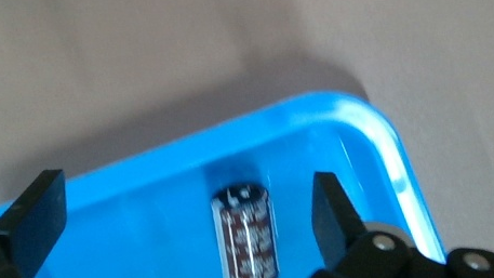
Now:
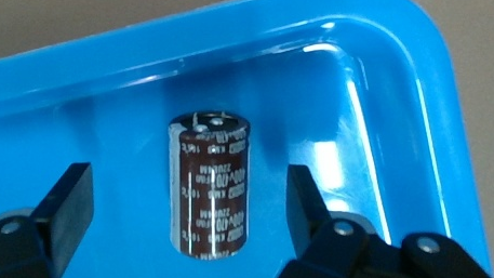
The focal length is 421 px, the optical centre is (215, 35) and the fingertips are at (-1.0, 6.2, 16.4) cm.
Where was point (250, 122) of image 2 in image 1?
[268, 192]
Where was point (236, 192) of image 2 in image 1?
[265, 246]
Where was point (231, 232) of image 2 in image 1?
[266, 273]
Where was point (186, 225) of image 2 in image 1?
[234, 272]
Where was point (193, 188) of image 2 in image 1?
[234, 247]
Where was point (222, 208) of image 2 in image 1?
[257, 258]
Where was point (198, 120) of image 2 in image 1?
[231, 194]
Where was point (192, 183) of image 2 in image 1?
[234, 243]
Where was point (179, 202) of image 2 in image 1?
[227, 258]
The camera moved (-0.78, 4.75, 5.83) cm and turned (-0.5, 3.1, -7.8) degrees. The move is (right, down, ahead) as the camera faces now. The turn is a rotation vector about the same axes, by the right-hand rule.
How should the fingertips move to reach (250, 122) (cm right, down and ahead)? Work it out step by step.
Same point in image 1: (268, 192)
Lens distortion: small
Without the rotation = (268, 192) rotated by (0.5, -3.1, 7.8) degrees = (224, 191)
Parallax in y = 191 - 122 = 69 px
Pixels from centre = 191 - 35 = 156 px
Depth = (focal length × move down - pixels from centre × move ahead) / parallax = (421 × 4.75 - 156 × 5.83) / 69 = (1999.75 - 909.48) / 69 = 1090.27 / 69 = 15.8 cm
Right of the camera = (x - centre x) × depth / focal length = (250 - 215) × 15.8 / 421 = 1.3 cm
Down from the camera = (y - centre y) × depth / focal length = (122 - 35) × 15.8 / 421 = 3.3 cm
Offset = (right, down, depth) - fingertips = (1.3, 3.3, 15.8) - (-1.0, 6.2, 16.4) = (2.3, -2.9, -0.6) cm
Would closing now pinch that exact spot? no
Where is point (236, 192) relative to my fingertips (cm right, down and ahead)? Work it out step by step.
Same point in image 1: (265, 246)
Lens distortion: small
Without the rotation = (265, 246) rotated by (0.5, -3.1, 7.8) degrees = (213, 244)
Parallax in y = 244 - 192 = 52 px
Pixels from centre = 244 - 35 = 209 px
Depth = (focal length × move down - pixels from centre × move ahead) / parallax = (421 × 4.75 - 209 × 5.83) / 52 = (1999.75 - 1218.47) / 52 = 781.28 / 52 = 15.0 cm
Right of the camera = (x - centre x) × depth / focal length = (236 - 215) × 15.0 / 421 = 0.7 cm
Down from the camera = (y - centre y) × depth / focal length = (192 - 35) × 15.0 / 421 = 5.6 cm
Offset = (right, down, depth) - fingertips = (0.7, 5.6, 15.0) - (-1.0, 6.2, 16.4) = (1.7, -0.6, -1.4) cm
Would closing now pinch that exact spot? yes
